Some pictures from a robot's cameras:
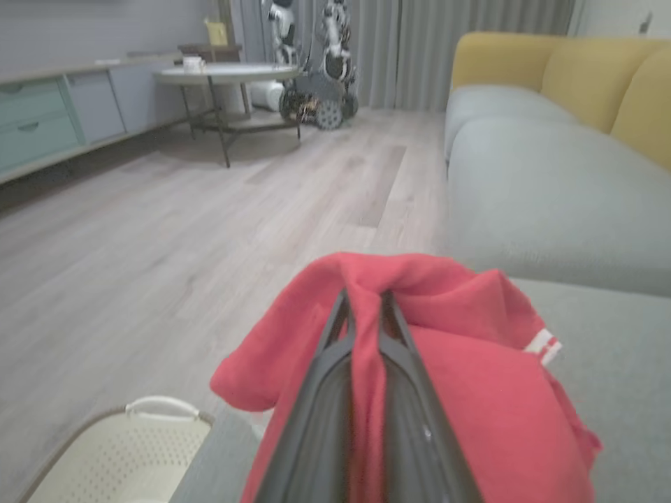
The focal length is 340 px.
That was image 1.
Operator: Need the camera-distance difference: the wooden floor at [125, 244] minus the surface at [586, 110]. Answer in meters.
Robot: -0.23m
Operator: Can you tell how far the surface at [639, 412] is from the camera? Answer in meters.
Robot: 0.25m
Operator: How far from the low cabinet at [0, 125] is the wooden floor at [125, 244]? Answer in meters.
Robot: 0.73m
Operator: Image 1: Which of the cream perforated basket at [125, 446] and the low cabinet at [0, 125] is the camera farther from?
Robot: The low cabinet
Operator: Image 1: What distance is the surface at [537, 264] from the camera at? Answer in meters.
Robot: 0.54m
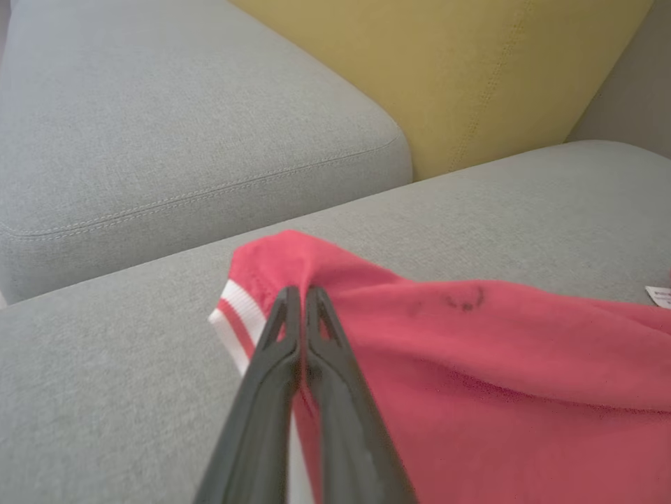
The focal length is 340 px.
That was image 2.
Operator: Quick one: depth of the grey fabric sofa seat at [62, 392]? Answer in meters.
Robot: 0.17m
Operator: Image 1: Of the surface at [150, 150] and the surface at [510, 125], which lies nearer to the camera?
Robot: The surface at [510, 125]
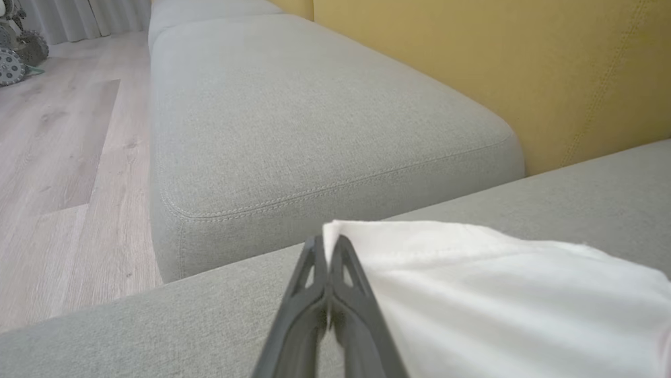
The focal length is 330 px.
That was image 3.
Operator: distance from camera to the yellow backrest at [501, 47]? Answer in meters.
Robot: 0.58m
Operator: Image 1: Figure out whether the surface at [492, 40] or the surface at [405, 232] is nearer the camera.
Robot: The surface at [405, 232]
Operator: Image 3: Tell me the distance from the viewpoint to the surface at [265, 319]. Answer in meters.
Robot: 0.21m
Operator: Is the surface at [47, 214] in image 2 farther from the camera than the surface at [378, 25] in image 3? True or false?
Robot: False
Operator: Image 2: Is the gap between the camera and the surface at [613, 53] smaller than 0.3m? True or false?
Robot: False
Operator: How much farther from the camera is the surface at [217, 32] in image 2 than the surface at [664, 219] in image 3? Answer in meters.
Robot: 0.36m
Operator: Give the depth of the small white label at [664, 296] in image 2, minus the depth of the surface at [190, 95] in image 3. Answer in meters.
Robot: -0.32m
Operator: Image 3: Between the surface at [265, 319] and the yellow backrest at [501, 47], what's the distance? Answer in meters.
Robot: 0.60m
